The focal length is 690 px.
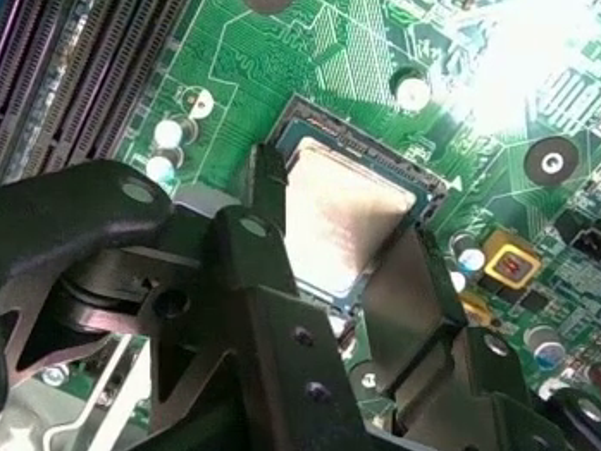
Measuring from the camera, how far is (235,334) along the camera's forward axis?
89 millimetres

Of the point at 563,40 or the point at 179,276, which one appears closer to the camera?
the point at 179,276

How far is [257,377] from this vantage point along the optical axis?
8.1cm

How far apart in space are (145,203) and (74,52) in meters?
0.054

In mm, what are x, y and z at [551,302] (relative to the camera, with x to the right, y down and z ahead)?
(65, 20, 177)

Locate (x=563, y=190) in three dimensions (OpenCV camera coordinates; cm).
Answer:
(6.2, -0.8, 16.2)

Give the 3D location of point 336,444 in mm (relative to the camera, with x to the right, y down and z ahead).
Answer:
(4, 24, 74)

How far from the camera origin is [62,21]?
0.142 m

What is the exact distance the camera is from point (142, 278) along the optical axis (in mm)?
105

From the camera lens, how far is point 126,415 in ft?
0.538

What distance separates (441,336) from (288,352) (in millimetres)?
51

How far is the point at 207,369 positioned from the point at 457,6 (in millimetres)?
93

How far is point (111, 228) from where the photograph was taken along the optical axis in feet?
0.322

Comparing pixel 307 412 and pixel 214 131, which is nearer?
pixel 307 412

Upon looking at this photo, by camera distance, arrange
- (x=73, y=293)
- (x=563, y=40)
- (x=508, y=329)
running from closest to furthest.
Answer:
(x=73, y=293) → (x=563, y=40) → (x=508, y=329)

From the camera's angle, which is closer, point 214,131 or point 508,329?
point 214,131

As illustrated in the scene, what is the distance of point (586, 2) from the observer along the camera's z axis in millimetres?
143

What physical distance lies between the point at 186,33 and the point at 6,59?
0.125 feet

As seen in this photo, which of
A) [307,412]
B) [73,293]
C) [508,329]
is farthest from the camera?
[508,329]

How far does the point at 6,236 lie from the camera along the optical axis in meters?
0.085

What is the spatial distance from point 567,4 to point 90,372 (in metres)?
0.145

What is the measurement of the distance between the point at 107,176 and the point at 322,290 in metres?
0.074

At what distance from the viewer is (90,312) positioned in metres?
0.104
